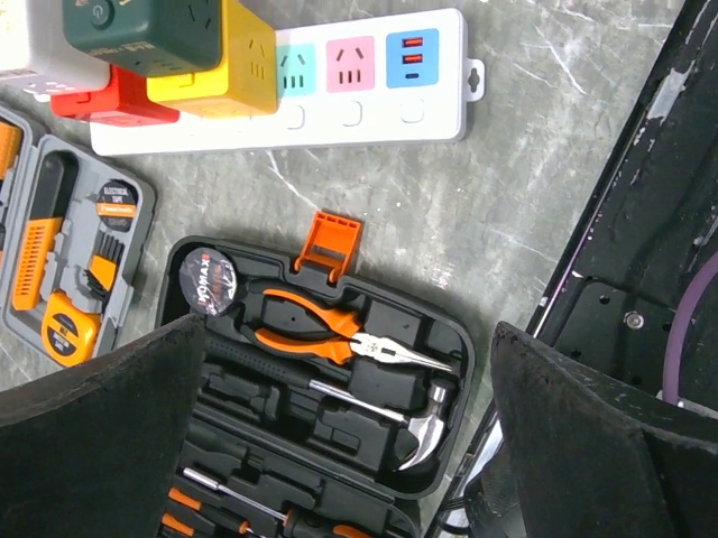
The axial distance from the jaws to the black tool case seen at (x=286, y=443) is 5.4 cm.
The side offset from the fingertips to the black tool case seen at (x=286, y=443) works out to 5.7 cm to the left.
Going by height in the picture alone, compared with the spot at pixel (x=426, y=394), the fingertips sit higher.
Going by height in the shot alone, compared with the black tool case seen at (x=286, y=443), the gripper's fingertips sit higher.
